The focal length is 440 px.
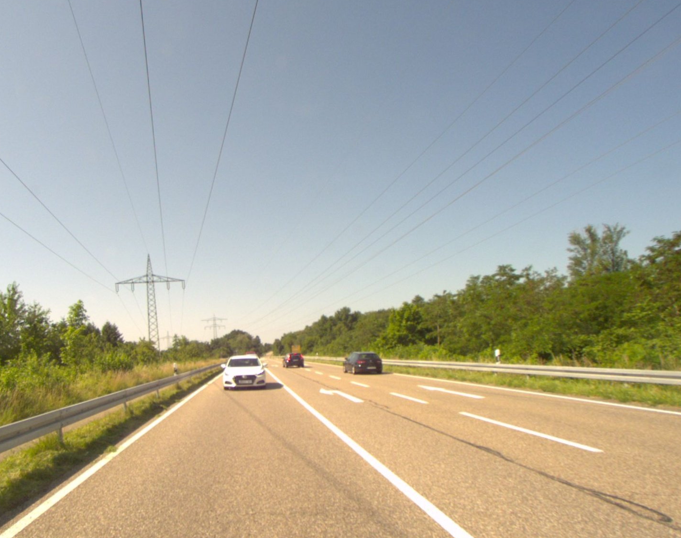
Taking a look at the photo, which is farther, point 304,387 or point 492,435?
point 304,387

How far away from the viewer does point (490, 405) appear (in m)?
12.4

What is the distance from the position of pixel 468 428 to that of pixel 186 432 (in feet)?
19.1

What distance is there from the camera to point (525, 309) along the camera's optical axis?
3508cm

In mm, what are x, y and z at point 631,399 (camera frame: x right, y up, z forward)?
(6816, -3256, 11900)

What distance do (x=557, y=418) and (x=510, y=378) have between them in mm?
7198

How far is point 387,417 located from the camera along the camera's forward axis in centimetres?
1032

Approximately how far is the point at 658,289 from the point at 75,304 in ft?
91.6

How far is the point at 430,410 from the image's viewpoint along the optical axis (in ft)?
38.2

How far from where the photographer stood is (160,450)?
674 centimetres

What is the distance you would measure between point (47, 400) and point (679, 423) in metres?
15.7

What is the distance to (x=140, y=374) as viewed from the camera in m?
23.5

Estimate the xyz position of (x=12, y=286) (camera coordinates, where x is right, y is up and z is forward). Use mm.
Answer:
(-22194, -774, 26015)

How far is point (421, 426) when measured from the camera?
926cm

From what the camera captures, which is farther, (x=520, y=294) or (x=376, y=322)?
(x=376, y=322)

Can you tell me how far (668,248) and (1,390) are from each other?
86.3 feet

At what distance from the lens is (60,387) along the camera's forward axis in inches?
536

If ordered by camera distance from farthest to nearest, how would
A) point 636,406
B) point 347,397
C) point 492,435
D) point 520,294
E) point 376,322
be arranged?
point 376,322 > point 520,294 > point 347,397 > point 636,406 > point 492,435

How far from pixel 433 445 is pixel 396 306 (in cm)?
4190

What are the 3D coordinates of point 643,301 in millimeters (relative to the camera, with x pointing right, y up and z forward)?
(12832, -1742, 22583)

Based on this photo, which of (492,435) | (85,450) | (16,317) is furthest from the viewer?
(16,317)

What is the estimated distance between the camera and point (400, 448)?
7.15m

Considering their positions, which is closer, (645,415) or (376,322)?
(645,415)
